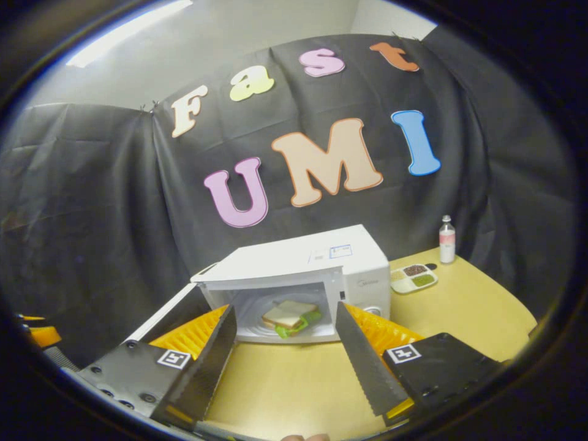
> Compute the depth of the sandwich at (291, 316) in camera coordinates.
About 454 millimeters
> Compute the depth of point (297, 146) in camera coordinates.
About 742 millimeters
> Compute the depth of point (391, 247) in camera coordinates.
About 747 millimeters
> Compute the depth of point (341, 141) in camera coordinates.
About 706 millimeters
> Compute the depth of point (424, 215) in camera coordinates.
About 700 millimeters
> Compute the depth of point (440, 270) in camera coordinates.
About 560 millimeters
